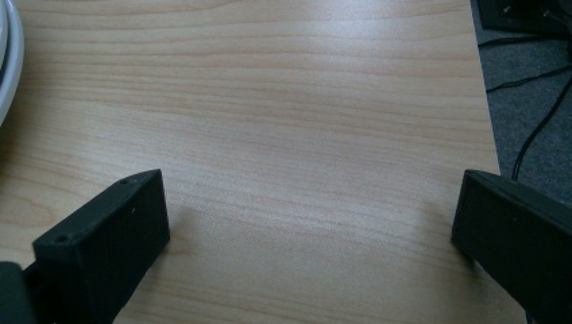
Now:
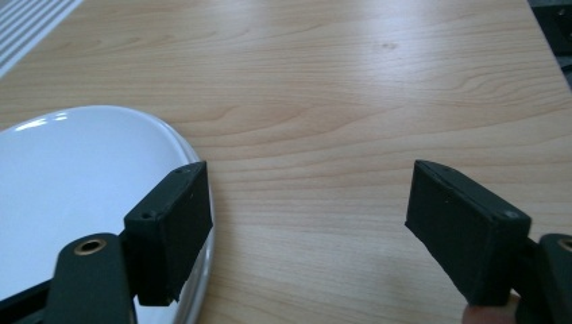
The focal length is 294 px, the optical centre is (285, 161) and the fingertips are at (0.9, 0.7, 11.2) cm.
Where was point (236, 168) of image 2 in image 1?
[83, 38]
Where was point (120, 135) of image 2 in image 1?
out of view
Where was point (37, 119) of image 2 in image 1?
out of view
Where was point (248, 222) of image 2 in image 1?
[78, 97]
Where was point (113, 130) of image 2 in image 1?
out of view
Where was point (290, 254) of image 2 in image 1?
[128, 133]
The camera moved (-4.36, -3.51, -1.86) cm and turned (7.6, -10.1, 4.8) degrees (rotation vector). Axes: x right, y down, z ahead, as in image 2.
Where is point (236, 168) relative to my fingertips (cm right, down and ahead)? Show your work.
Same point in image 1: (83, 38)
Lens distortion: small
With the camera's turn undone = (83, 38) rotated by (-7.6, 10.1, -4.8) degrees = (151, 104)
Disparity in x = 151 - 236 = -85 px
Pixels from centre = 151 - 285 = -134 px
Depth = (focal length * move right - pixels from centre * move ahead) / disparity = (294 * (-4.36) - (-134) * (-1.86)) / (-85) = (-1281.84 - 249.24) / (-85) = -1531.08 / (-85) = 18.0 cm
Right of the camera = (x - centre x) * depth / focal length = (236 - 285) * 18.0 / 294 = -3.0 cm
Down from the camera = (y - centre y) * depth / focal length = (168 - 161) * 18.0 / 294 = 0.4 cm
From the fingertips = (right, down, depth) - fingertips = (-3.0, 0.4, 18.0) - (0.9, 0.7, 11.2) = (-3.9, -0.3, 6.8) cm
Between the fingers? no
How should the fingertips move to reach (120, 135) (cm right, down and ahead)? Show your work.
Same point in image 1: out of view, so can't triangulate
Depth by eye ≈ 19.3 cm
Right of the camera = (x - centre x) * depth / focal length = (120 - 285) * 19.3 / 294 = -10.8 cm
Down from the camera = (y - centre y) * depth / focal length = (135 - 161) * 19.3 / 294 = -1.7 cm
From the fingertips = (right, down, depth) - fingertips = (-10.8, -1.7, 19.3) - (0.9, 0.7, 11.2) = (-11.7, -2.4, 8.1) cm
Between the fingers? no
